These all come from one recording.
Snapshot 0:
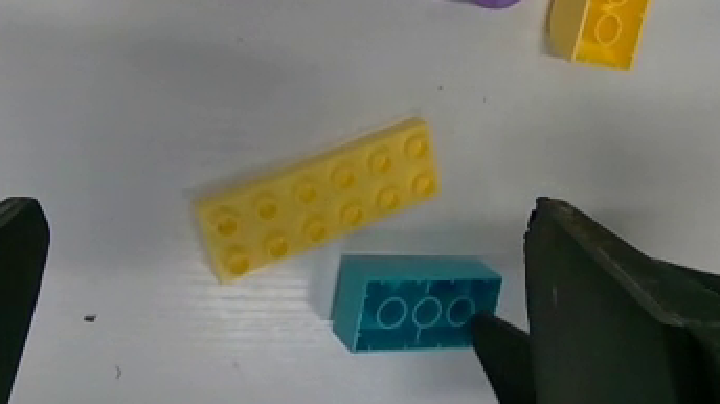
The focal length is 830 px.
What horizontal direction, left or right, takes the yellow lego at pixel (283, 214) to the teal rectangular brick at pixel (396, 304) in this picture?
right
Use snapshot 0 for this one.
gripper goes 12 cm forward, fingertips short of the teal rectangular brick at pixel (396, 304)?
no
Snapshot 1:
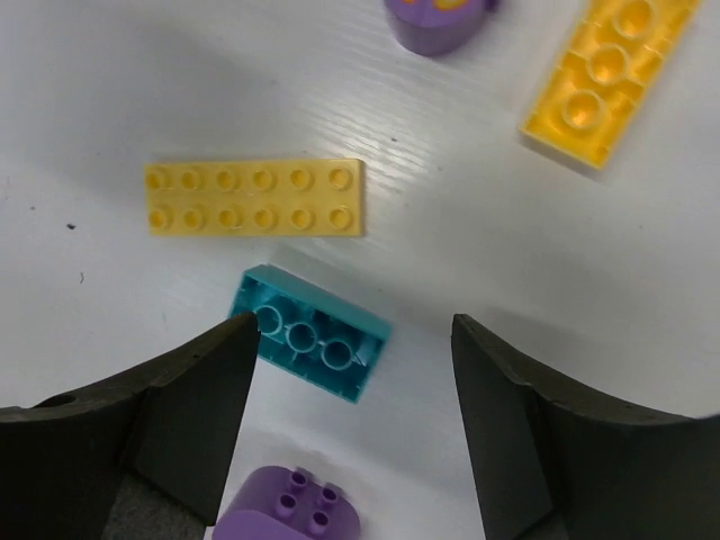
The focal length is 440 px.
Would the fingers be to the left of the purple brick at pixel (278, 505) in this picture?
no
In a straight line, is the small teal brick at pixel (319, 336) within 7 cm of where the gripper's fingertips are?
yes
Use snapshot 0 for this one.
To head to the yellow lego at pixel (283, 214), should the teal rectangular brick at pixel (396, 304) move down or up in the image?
up
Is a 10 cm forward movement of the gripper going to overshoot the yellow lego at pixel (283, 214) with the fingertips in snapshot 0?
yes
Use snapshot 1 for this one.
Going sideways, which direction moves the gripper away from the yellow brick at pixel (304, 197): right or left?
right
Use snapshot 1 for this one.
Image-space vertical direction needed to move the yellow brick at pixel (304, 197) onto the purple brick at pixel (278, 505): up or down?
down
